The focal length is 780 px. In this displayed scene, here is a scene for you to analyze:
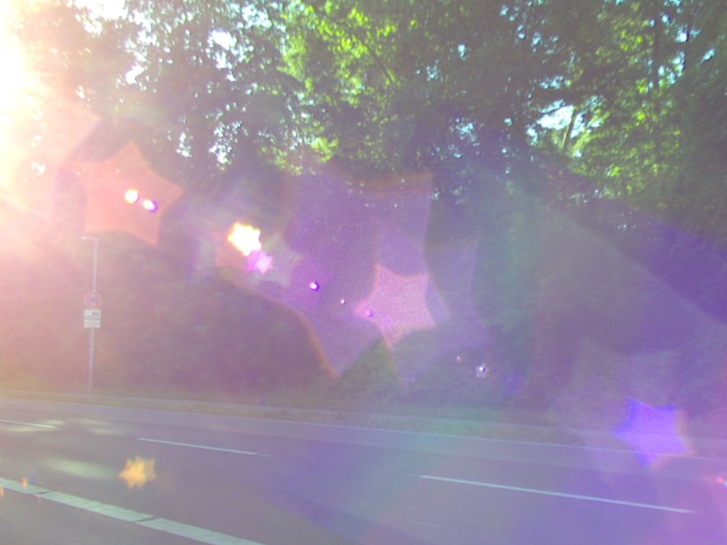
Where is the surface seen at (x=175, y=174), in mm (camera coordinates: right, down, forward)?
(-7937, -3988, 34559)

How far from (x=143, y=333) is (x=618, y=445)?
79.3 ft

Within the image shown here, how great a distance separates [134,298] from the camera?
93.1 feet

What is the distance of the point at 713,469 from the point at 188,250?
30.5m

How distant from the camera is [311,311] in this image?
3004 centimetres

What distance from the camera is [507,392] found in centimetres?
1747

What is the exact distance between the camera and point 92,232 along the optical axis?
1309 inches

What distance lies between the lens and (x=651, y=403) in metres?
15.2

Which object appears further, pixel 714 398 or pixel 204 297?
pixel 204 297

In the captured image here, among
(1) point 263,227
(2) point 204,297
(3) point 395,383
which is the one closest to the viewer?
(3) point 395,383

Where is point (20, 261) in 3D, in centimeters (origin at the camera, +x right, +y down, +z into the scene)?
(-1653, -43, 3960)

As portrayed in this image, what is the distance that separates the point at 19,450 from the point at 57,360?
24.1m

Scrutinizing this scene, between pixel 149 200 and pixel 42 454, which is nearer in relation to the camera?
pixel 42 454

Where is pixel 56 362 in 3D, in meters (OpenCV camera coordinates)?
(-12.94, 3.77, 34.17)

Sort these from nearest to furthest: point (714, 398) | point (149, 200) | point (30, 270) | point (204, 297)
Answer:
point (714, 398) < point (204, 297) < point (149, 200) < point (30, 270)

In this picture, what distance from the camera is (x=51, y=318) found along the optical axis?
1352 inches

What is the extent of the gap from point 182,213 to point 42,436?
18.6 m

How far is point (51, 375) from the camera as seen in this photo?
34525mm

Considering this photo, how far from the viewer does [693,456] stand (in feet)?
30.3

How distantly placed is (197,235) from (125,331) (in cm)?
589

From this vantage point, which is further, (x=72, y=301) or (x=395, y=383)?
(x=72, y=301)

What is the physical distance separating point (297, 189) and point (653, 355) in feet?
56.0

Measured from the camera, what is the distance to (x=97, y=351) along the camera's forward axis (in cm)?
3225
